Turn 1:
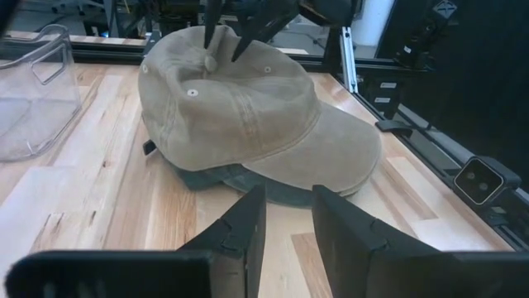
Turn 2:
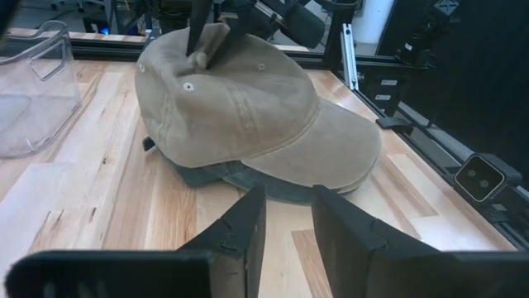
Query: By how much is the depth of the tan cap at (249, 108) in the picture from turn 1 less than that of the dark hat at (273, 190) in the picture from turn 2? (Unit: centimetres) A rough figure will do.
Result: 5 centimetres
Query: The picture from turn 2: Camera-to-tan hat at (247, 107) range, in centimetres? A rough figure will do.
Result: 23 centimetres
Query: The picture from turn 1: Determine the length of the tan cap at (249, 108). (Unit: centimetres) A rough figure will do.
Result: 26 centimetres
